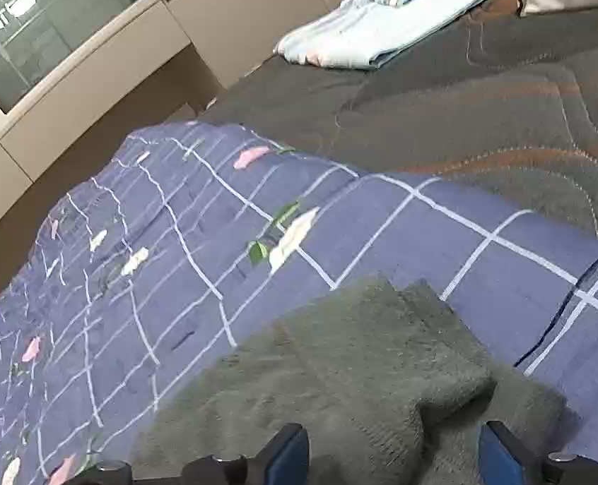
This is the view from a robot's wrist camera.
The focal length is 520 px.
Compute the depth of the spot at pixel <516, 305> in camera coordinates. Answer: 20.1 centimetres
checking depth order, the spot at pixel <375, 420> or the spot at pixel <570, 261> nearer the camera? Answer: the spot at pixel <375, 420>
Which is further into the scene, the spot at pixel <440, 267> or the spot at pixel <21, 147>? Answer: the spot at pixel <21, 147>
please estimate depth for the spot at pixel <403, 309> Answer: 19.5 centimetres
